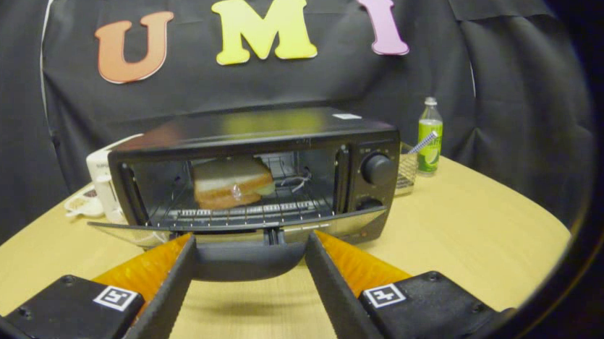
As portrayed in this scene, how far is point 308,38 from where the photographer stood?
24.82 inches

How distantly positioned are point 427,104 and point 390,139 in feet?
0.929

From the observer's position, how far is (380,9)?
593mm

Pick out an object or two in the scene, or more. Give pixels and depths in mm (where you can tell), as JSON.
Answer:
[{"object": "white appliance", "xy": [103, 177], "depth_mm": 270}, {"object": "wire rack", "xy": [246, 212]}, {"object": "wire basket", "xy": [406, 170]}, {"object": "green bottle", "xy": [430, 136], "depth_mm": 375}, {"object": "wooden table", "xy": [477, 230]}, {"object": "black toaster oven", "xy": [252, 133]}]

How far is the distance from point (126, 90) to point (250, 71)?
42.2 centimetres

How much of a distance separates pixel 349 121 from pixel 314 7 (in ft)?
2.052

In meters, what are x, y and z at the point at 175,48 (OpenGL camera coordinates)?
(-0.382, 0.437, -0.558)

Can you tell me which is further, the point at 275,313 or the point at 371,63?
the point at 371,63

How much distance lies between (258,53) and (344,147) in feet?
1.827

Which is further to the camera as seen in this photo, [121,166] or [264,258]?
[121,166]

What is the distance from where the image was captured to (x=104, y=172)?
26.9 centimetres

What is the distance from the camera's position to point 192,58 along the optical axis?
58.0 centimetres

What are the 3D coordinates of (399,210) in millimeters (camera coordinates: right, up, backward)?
(173, -84, -376)

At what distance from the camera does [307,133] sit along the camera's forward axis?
23.3cm

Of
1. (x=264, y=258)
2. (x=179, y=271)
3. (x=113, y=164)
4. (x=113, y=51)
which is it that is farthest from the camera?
(x=113, y=51)

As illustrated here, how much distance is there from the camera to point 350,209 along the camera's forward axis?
10.86 inches

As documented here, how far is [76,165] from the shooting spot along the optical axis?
1.830 ft

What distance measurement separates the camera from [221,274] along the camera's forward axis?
0.449 ft
